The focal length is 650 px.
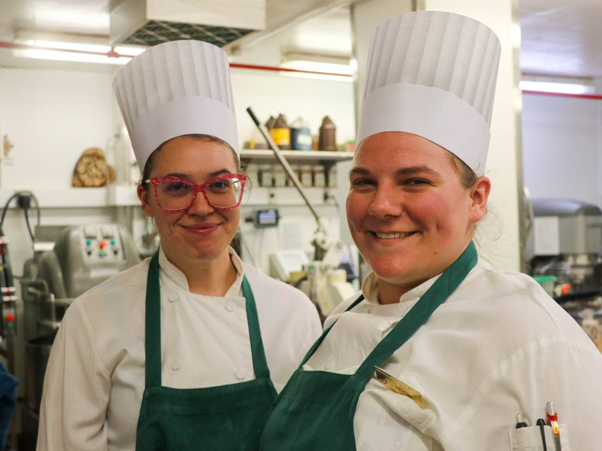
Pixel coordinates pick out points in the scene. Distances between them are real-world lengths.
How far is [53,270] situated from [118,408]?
3.29 m

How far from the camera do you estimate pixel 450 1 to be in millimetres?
3124

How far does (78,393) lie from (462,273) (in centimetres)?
89

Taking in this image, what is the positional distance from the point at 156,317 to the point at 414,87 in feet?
2.64

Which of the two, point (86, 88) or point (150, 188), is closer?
point (150, 188)

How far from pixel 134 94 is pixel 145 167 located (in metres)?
0.21

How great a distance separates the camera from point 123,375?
1.48 meters

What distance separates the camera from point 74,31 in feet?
15.3

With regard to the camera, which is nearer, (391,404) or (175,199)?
(391,404)

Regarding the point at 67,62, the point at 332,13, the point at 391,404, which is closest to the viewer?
the point at 391,404

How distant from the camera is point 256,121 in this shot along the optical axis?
3594mm

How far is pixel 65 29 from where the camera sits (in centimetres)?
458

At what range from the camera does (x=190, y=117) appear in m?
1.59

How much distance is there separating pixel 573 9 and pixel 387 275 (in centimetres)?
413

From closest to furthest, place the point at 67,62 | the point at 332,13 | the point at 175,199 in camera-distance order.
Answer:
1. the point at 175,199
2. the point at 332,13
3. the point at 67,62

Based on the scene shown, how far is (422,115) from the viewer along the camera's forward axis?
117 centimetres

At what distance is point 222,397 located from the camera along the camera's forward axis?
150cm

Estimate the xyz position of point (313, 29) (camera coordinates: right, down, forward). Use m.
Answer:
(0.09, -1.43, 4.72)

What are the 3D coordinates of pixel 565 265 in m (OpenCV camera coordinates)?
(2.39, 0.36, 5.87)

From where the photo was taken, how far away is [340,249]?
406 centimetres

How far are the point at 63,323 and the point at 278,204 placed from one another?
185 inches

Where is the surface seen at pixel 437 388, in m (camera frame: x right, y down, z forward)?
(0.22, 0.27, 1.06)

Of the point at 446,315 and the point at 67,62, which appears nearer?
the point at 446,315
